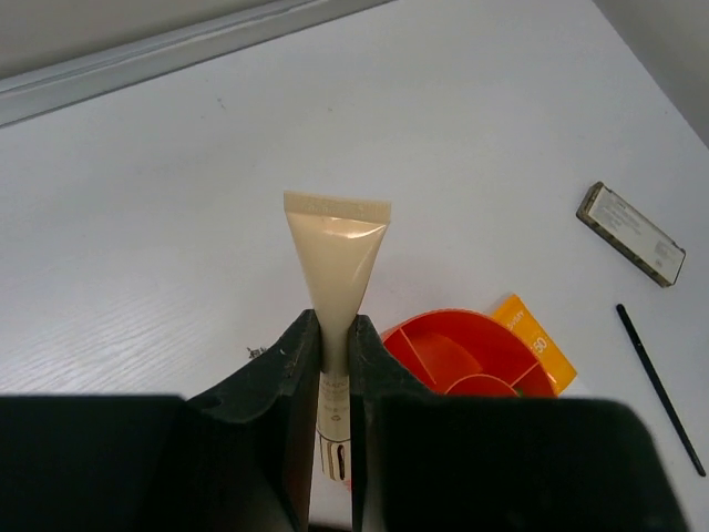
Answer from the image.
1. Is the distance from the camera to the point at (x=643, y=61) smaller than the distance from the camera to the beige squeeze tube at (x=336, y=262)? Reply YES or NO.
NO
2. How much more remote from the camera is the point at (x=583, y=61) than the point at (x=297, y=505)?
Roughly 0.448m.
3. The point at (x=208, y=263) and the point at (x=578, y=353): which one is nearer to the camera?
I'd say the point at (x=208, y=263).
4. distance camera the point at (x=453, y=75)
Somewhere near 0.474m.
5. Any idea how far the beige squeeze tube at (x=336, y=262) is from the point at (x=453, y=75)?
About 0.425m apart.
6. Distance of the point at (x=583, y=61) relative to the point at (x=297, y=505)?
Around 0.625m, point to point.
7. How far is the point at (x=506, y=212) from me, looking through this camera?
Roughly 0.439m from the viewpoint.
